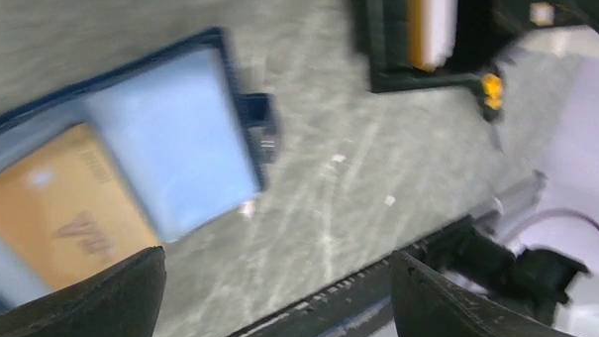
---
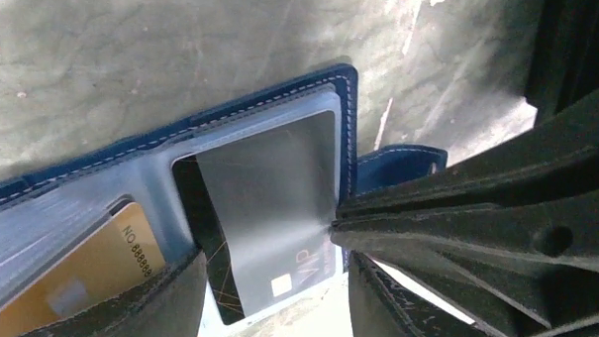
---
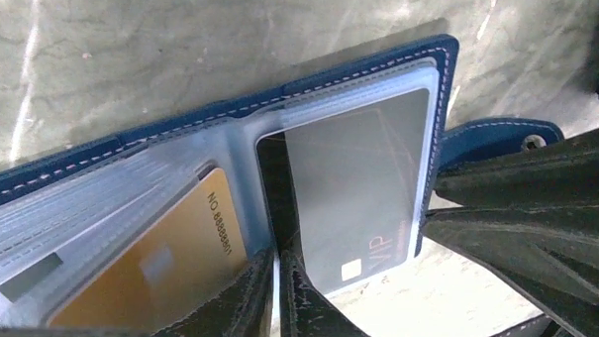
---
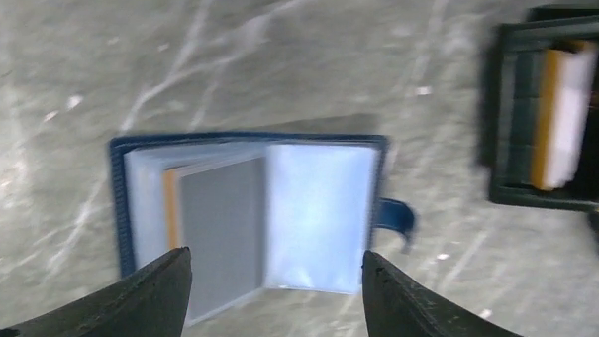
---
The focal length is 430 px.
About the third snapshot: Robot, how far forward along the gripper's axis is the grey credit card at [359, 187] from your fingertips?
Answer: 0.7 in
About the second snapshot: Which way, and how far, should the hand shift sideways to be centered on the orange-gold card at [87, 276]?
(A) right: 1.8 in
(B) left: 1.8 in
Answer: B
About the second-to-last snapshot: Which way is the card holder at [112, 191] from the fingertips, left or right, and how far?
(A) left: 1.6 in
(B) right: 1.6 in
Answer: A
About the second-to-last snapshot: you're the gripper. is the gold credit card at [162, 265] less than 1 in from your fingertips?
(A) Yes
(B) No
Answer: B
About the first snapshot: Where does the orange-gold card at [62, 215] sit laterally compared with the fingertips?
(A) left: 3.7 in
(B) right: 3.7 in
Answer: A
